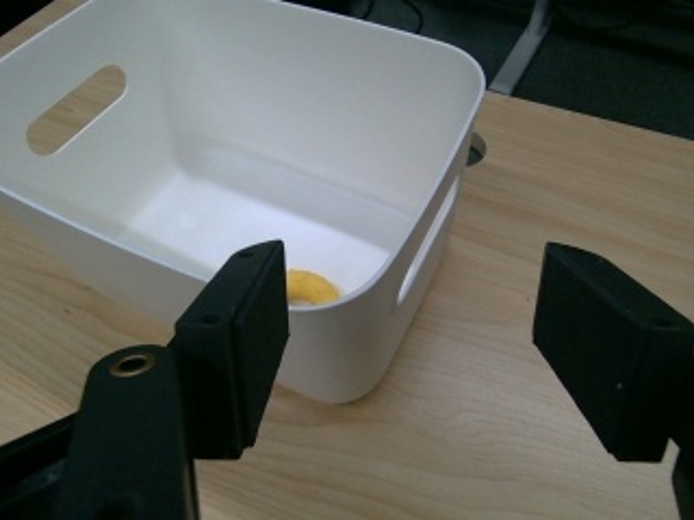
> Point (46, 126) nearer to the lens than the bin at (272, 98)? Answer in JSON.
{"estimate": false}
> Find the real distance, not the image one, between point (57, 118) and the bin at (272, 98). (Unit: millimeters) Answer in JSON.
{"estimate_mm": 257}
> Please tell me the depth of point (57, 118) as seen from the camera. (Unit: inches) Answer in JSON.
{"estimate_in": 18.9}
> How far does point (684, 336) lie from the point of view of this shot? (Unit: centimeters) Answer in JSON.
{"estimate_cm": 6.5}
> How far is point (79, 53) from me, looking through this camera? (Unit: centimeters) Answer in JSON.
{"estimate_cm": 31.1}
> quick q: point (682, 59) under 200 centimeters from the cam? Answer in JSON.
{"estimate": true}
